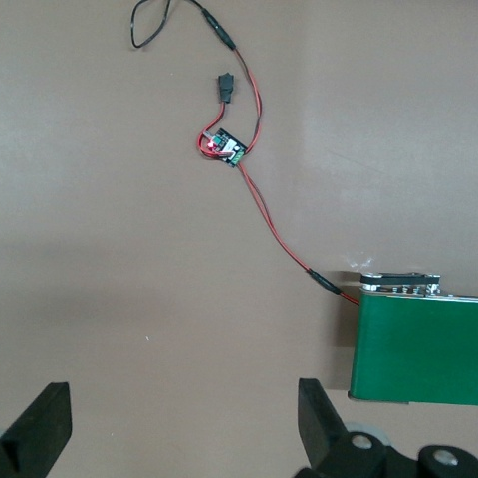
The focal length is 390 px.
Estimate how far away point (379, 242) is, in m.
0.577
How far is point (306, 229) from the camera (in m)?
0.575
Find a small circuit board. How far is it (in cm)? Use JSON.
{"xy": [222, 143], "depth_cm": 54.9}
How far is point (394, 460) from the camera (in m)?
0.102
